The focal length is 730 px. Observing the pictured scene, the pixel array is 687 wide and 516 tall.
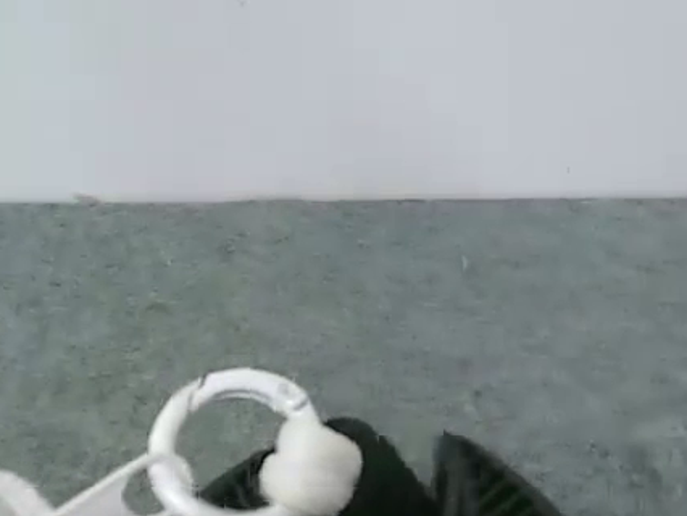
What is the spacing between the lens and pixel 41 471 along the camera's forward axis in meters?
0.33

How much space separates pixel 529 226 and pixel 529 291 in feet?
0.20

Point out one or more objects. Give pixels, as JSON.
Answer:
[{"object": "silver ring", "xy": [226, 452]}]

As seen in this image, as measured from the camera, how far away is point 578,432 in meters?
0.34

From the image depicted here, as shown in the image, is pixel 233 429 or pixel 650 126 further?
pixel 650 126

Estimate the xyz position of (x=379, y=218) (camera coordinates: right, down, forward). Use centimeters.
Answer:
(2.4, -2.5, 47.1)

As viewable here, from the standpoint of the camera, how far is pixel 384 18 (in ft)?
1.36

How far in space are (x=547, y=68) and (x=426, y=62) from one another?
7.2 centimetres

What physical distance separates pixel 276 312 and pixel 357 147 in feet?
0.44

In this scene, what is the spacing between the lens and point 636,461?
1.076 feet

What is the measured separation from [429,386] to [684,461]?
0.413ft

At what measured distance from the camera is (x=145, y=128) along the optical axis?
1.511ft

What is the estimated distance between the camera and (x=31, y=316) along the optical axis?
40.3 cm

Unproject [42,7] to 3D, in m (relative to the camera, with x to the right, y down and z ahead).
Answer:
(-0.156, -0.130, 0.403)

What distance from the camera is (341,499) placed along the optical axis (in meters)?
0.11

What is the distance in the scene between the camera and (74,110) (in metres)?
0.45

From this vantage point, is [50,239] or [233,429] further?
[50,239]
